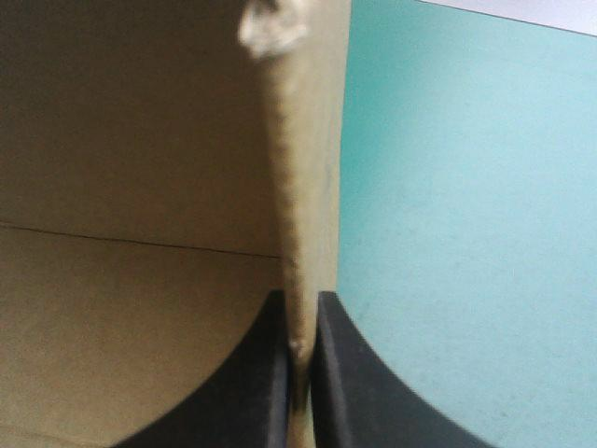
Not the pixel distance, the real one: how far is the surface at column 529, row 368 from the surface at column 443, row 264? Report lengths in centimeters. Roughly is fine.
It comes to 7 cm.

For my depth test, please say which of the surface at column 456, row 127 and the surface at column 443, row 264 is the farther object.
The farther one is the surface at column 456, row 127.

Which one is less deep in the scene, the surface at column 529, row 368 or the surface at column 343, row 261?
The surface at column 529, row 368.

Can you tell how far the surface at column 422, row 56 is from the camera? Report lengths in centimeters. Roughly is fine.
Somewhere near 37 cm.

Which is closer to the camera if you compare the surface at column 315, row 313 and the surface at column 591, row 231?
The surface at column 315, row 313 is closer to the camera.

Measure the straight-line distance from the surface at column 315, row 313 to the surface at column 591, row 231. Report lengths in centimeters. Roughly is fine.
Around 24 cm, point to point.

